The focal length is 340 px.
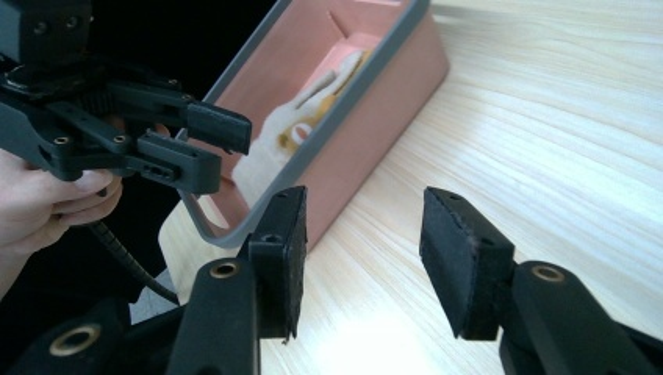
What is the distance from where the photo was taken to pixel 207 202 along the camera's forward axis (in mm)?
372

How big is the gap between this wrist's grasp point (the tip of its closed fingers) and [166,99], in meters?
0.15

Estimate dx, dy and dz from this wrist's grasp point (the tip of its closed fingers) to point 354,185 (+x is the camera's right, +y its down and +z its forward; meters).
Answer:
(0.012, -0.009, 0.192)

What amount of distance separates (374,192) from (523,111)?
132 millimetres

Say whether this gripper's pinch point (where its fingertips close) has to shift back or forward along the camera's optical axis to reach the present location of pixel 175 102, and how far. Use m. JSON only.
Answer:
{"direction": "forward", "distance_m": 0.094}

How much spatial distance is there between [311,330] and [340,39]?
33.4 cm

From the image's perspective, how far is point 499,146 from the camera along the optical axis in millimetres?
255

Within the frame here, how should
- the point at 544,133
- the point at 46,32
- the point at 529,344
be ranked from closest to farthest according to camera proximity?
1. the point at 529,344
2. the point at 46,32
3. the point at 544,133

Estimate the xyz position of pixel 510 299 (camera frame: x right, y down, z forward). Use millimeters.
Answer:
(36, 23, 68)

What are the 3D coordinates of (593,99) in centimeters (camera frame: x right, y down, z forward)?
(17.9, -6.0, 23.0)

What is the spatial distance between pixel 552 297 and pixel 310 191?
0.721ft

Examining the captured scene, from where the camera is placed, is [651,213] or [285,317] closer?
[285,317]

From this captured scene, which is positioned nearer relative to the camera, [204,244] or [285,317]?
[285,317]

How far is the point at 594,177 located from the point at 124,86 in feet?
0.96

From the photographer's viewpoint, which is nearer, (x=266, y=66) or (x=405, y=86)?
(x=405, y=86)

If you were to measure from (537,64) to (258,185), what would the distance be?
0.27m

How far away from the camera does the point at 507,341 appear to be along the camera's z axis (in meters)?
0.07

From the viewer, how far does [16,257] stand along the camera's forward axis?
22.9cm

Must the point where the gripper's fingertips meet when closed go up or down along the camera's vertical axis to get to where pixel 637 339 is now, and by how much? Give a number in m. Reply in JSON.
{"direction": "down", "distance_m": 0.020}

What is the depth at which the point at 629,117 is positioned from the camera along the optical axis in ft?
0.70

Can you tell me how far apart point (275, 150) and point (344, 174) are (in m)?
0.08

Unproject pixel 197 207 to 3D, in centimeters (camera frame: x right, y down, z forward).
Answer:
(-12.0, 1.8, 30.6)

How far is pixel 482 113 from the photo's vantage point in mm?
275

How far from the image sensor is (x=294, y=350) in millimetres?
284

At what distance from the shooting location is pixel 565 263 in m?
0.20

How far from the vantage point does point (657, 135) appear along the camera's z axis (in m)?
0.20

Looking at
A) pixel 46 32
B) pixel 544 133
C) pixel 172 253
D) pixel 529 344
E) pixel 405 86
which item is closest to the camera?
pixel 529 344
